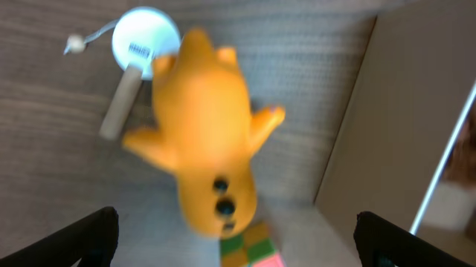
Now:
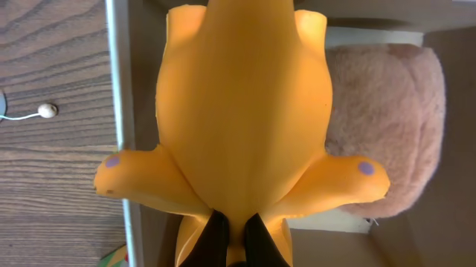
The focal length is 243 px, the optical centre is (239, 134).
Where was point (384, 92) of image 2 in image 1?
out of view
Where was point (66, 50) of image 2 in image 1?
[270, 23]
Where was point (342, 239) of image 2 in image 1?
[448, 234]
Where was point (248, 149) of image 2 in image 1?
out of view
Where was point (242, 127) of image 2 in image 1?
out of view
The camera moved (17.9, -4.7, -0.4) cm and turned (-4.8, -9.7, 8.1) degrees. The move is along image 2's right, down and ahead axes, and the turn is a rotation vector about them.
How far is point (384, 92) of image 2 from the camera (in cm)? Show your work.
Match in image 1: out of view, so can't triangulate
Estimated depth: about 11.3 cm
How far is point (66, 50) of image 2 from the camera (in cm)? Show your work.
Match in image 1: (270, 23)
Lens distortion: small
Corrected for the turn = (270, 23) rotated by (4.8, 9.7, -8.1) degrees = (296, -13)
Disparity in x = 296 - 66 = 230 px
Pixels from centre = 296 - 239 = 57 px
Depth = (focal length * move right - pixels from centre * move ahead) / disparity = (243 * 17.9 - 57 * (-0.4)) / 230 = (4349.7 - (-22.8)) / 230 = 4372.5 / 230 = 19.0 cm
